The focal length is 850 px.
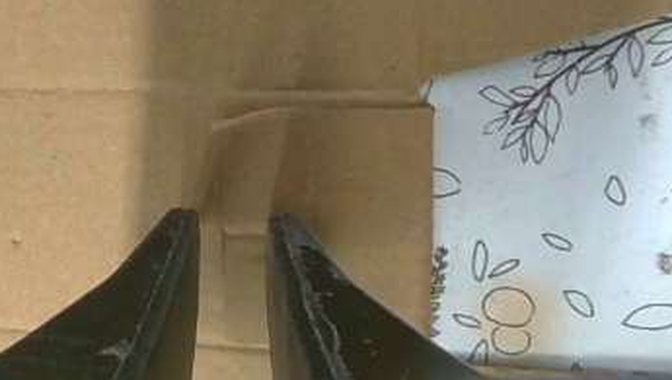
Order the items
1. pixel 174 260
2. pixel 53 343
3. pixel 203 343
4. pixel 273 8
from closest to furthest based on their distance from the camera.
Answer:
pixel 53 343, pixel 174 260, pixel 273 8, pixel 203 343

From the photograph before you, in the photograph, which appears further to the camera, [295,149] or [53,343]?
[295,149]

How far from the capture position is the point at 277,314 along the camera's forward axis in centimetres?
14.0

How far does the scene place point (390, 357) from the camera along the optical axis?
0.281 feet

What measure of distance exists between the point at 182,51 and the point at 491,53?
2.03 inches

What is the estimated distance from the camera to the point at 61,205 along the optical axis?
0.154 metres

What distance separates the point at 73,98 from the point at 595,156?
9.0 cm

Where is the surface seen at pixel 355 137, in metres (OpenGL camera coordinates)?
(0.003, 0.009, -0.145)

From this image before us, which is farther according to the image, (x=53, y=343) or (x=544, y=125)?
(x=544, y=125)

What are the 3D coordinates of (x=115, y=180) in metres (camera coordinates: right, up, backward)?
(-0.040, 0.002, -0.151)

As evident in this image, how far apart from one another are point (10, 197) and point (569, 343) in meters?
0.105

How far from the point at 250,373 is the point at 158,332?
0.235 ft

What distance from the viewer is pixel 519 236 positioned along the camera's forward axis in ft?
0.491

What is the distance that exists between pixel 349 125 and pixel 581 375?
6.1 cm

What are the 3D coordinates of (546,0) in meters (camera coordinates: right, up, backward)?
(0.033, 0.030, -0.136)

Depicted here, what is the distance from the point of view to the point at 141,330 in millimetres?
91

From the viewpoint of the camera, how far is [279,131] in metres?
0.146

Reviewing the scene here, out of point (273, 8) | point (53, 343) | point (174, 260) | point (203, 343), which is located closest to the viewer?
point (53, 343)

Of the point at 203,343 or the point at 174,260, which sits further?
the point at 203,343

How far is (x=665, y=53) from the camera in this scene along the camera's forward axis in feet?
0.451

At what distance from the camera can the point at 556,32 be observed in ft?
0.452

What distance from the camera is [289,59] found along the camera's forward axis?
0.464ft

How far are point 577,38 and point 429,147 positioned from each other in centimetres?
2.9
